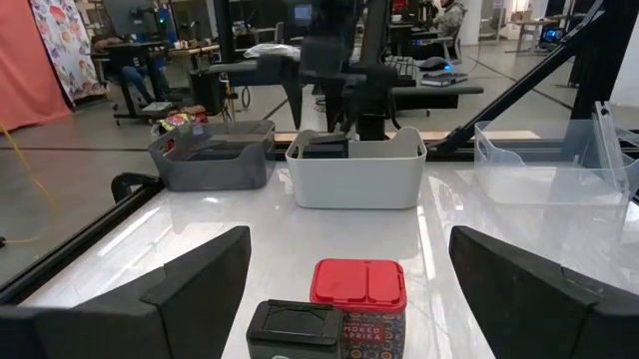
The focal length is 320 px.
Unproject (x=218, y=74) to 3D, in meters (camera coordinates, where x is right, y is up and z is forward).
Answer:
(-0.326, 0.338, 1.005)

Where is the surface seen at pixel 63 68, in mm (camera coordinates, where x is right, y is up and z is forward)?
(-3797, 1675, 4683)

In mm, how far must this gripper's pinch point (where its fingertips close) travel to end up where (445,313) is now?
234

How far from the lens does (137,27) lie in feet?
11.342

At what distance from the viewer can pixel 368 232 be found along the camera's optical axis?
16.17 inches

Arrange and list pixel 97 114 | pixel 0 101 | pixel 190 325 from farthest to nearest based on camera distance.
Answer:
pixel 97 114 > pixel 0 101 > pixel 190 325

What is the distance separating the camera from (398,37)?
326.5cm

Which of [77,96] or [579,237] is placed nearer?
[579,237]

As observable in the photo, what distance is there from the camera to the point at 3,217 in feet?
7.383

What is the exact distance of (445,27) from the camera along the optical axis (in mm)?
3419

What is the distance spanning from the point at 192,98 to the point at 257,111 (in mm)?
754

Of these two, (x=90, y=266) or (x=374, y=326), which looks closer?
(x=374, y=326)

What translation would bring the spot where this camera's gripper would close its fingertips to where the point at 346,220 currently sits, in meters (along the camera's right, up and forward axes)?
(0.023, -0.033, 0.327)

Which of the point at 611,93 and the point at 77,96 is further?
the point at 77,96

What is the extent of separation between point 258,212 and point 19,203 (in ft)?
9.676

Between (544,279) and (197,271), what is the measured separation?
0.247 feet

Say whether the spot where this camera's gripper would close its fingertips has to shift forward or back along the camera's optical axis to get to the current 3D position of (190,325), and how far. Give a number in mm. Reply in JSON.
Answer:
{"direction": "back", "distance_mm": 41}

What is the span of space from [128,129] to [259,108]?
1706 millimetres

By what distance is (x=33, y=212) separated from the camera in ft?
7.493

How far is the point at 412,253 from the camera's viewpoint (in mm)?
371

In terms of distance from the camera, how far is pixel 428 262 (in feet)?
1.166

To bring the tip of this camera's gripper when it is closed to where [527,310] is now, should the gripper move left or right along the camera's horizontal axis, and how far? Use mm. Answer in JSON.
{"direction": "right", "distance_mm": 36}

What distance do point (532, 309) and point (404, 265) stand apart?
294 millimetres

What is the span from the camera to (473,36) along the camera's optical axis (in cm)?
409.1

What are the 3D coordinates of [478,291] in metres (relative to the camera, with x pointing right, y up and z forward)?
(0.044, -0.031, 0.090)

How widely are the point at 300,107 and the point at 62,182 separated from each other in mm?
3134

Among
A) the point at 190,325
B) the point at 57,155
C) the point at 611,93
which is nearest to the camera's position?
the point at 190,325
